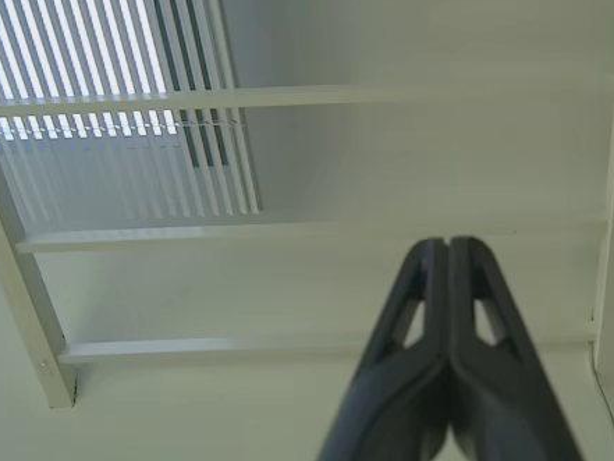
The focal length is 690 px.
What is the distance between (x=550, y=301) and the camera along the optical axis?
3.322 ft

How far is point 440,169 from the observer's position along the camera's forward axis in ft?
3.574

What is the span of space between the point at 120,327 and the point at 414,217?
501 millimetres

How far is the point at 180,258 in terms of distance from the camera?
115.5 cm

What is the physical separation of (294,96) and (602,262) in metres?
0.477

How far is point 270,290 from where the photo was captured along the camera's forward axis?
111.8cm

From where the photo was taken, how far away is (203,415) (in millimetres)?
1119

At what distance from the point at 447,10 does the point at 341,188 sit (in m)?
0.336

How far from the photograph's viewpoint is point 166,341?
1122 millimetres

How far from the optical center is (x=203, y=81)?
36.61 inches

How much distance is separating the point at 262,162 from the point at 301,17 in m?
0.246

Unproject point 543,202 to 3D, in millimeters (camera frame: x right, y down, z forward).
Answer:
(390, -45, 1084)

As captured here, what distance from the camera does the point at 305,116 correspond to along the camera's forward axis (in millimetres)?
1078

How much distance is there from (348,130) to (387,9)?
7.90 inches

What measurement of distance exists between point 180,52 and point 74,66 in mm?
137

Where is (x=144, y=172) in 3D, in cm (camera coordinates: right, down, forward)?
(-25.0, -9.3, 112.4)

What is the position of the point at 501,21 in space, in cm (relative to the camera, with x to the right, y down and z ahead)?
(28.4, -30.7, 95.9)

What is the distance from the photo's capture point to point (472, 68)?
1.002 metres
